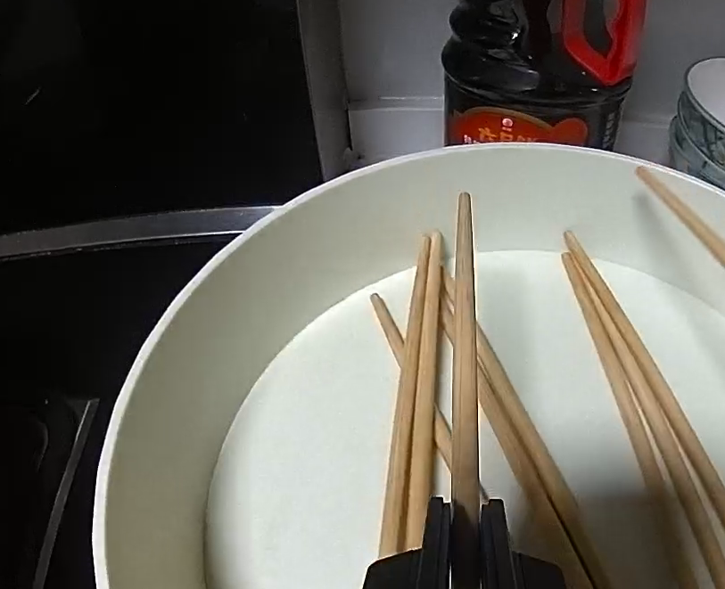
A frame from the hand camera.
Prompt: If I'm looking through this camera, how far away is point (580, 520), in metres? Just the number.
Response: 0.169

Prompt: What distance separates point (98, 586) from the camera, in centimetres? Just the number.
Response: 12.0

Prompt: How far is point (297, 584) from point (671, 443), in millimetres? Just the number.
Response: 149

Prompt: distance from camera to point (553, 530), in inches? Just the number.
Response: 6.6

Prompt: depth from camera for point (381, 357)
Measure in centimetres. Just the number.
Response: 23.1

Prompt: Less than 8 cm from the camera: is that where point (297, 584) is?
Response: No.

